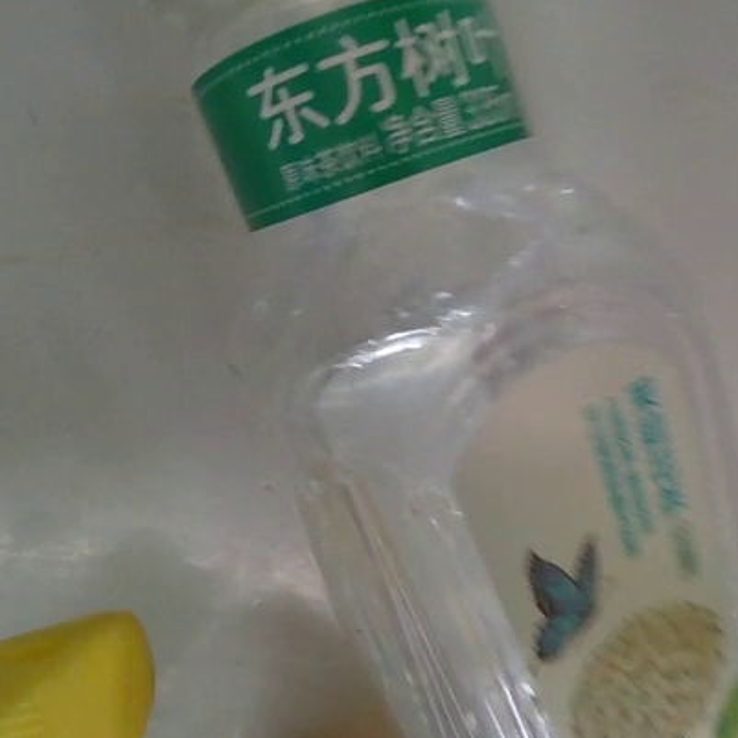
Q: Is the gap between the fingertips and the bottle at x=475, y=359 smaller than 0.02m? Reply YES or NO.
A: NO.
